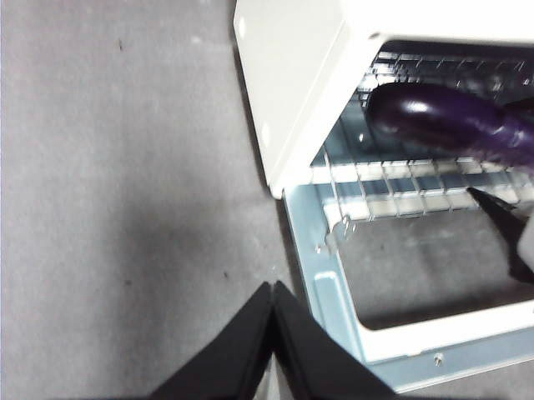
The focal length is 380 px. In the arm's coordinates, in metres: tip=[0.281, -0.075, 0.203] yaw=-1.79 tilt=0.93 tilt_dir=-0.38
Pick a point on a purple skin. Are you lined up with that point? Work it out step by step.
Purple skin: pixel (432, 116)
Spot straight below the gripper: (223, 372)
Gap right in the picture: about 0.110 m
Gap up in the picture: about 0.132 m
Picture right, in the arm's axes = (cos(yaw), sin(yaw)) = (cos(-1.79), sin(-1.79)) = (-0.217, -0.976)
Picture up, in the arm's axes = (-sin(yaw), cos(yaw)) = (0.976, -0.217)
Move = gap right * picture right + gap up * picture up = 0.110 * (-0.217, -0.976) + 0.132 * (0.976, -0.217) = (0.105, -0.136) m
Goal = tip + move = (0.281, -0.075) + (0.105, -0.136) = (0.386, -0.211) m
Distance to move = sqrt(0.105^2 + (-0.136)^2) = 0.172 m
Lined up (within 0.02 m)? 0.172 >= 0.02, so no
